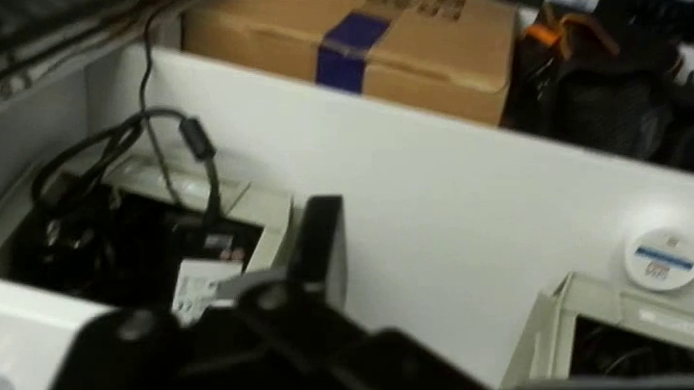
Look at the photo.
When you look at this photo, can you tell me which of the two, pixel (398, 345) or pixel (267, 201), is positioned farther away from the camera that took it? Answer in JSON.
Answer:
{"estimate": "pixel (267, 201)"}
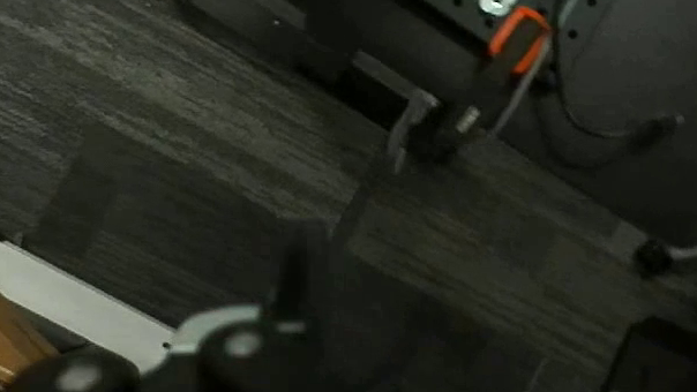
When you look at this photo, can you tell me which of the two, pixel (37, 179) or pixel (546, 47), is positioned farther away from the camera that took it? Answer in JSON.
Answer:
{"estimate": "pixel (37, 179)"}
